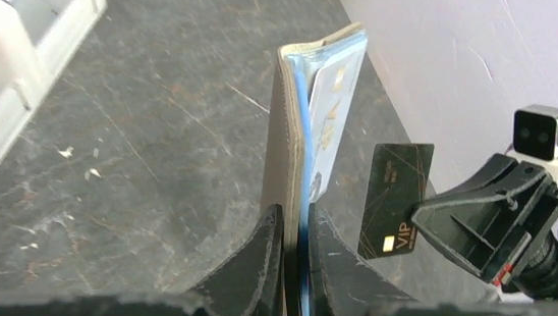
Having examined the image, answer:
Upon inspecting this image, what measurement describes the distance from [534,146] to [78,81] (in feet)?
1.29

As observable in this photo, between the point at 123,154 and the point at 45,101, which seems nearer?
the point at 45,101

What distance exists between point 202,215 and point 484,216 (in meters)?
0.24

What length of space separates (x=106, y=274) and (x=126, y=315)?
0.32m

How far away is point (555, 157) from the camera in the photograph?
1.178 feet

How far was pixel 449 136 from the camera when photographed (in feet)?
2.56

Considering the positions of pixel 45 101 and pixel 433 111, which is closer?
pixel 45 101

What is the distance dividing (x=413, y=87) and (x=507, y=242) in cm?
52.9

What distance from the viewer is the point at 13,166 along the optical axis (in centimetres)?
31.2

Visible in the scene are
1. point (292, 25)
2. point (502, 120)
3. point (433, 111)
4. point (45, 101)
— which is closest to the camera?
point (45, 101)

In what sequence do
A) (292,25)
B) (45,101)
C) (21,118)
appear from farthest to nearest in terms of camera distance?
(292,25), (45,101), (21,118)

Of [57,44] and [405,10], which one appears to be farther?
[405,10]

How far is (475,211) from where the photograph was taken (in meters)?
0.33

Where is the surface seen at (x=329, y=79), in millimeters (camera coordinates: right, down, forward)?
(21, -32, 181)

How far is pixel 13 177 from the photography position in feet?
1.01

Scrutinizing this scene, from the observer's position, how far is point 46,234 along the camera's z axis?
308mm

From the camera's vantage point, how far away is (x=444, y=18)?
2.508ft

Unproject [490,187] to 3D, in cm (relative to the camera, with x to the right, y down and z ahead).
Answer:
(16.8, 2.3, 33.9)

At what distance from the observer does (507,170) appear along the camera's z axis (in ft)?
1.16

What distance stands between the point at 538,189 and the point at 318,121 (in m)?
0.24

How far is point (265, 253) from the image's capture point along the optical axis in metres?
0.10

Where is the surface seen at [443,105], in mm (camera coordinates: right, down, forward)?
(299, -95, 783)

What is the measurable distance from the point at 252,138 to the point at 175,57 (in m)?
0.12
